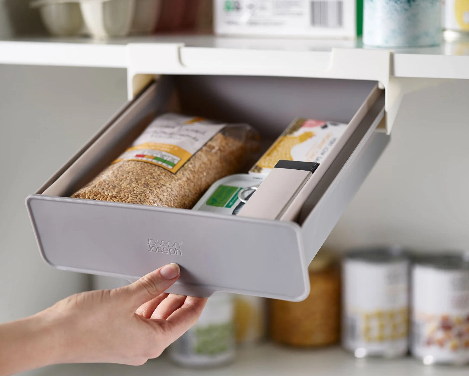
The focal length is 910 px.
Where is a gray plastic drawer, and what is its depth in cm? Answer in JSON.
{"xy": [212, 233], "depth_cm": 70.3}
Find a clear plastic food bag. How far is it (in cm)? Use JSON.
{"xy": [174, 163], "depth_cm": 79.1}
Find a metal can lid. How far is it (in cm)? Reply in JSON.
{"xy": [379, 254], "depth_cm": 110.0}
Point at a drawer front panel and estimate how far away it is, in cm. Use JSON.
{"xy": [172, 242], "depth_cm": 72.2}
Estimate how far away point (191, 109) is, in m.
0.946
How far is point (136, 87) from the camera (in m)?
0.867
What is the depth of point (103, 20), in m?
0.917
